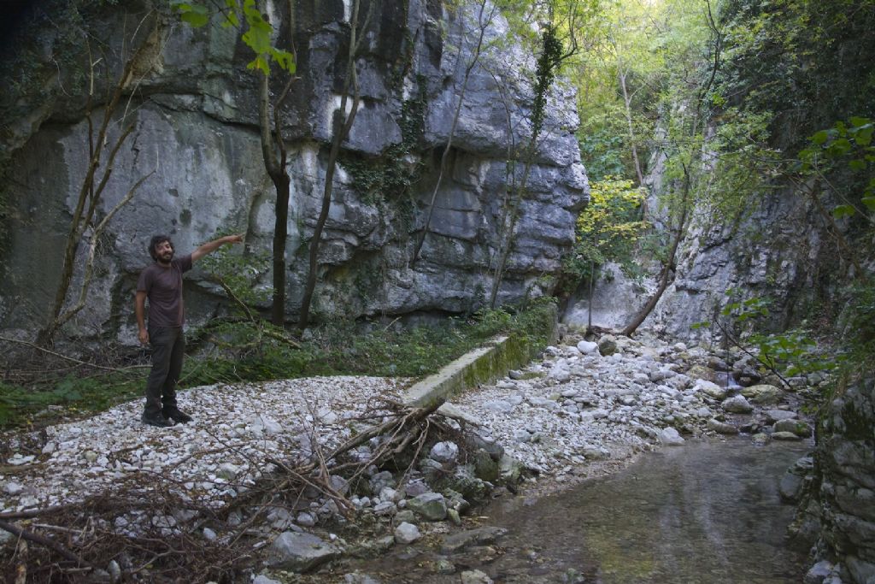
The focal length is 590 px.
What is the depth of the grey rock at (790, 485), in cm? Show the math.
Edges: (790, 471), (790, 503)
Actual size: about 29.2 cm
Size in pixels = 503 - 471 = 32 px
Distance = focal length * actual size / size in pixels = 590 * 29.2 / 32 = 538.4 cm
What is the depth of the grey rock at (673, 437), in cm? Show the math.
Edges: (658, 439), (684, 439)
Actual size: about 34.9 cm
Size in pixels = 684 - 658 = 26 px
Distance = focal length * actual size / size in pixels = 590 * 34.9 / 26 = 792.0 cm
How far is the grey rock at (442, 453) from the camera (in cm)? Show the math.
Edges: (429, 452), (459, 452)
Actual size: about 26.3 cm
Size in pixels = 459 - 429 = 30 px
Distance = focal length * actual size / size in pixels = 590 * 26.3 / 30 = 517.2 cm
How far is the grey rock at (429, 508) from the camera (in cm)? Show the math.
Edges: (407, 506), (447, 506)
Actual size: about 31.5 cm
Size in pixels = 447 - 407 = 40 px
Distance = focal length * actual size / size in pixels = 590 * 31.5 / 40 = 464.6 cm
